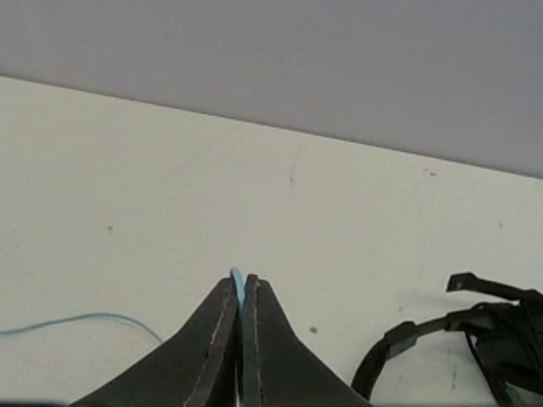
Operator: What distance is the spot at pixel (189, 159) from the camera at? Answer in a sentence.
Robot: Looking through the camera, the spot at pixel (189, 159) is about 0.640 m away.
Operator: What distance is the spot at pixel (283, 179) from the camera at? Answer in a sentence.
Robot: Looking through the camera, the spot at pixel (283, 179) is about 0.620 m away.
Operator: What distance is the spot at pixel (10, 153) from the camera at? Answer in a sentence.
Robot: Looking through the camera, the spot at pixel (10, 153) is about 0.653 m away.
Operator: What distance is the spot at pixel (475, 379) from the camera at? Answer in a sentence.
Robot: Looking through the camera, the spot at pixel (475, 379) is about 0.481 m away.
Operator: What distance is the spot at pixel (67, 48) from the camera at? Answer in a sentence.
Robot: Looking through the camera, the spot at pixel (67, 48) is about 0.679 m away.
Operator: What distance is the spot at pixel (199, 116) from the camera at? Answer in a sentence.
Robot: Looking through the camera, the spot at pixel (199, 116) is about 0.682 m away.
